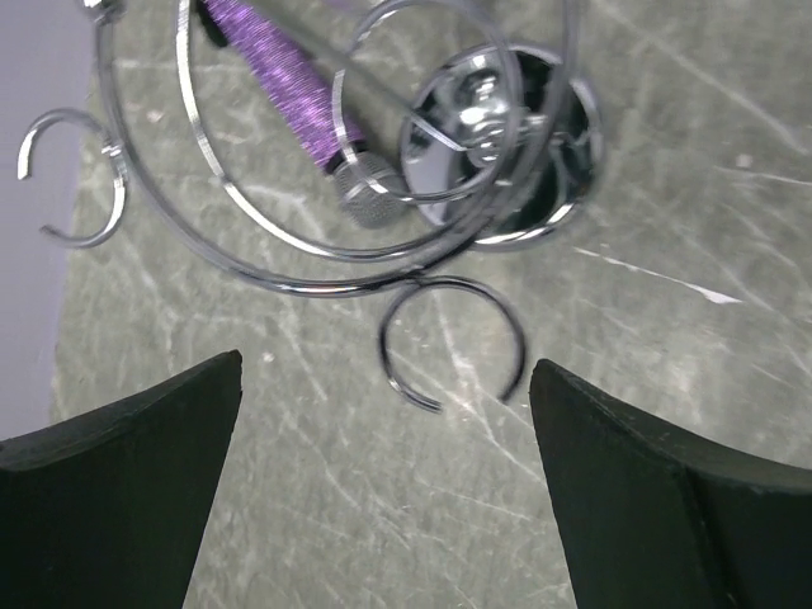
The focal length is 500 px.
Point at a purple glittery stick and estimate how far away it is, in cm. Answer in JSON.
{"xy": [277, 60], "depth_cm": 38.5}
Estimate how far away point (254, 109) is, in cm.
42.9
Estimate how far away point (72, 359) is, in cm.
55.2
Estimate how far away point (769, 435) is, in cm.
33.0
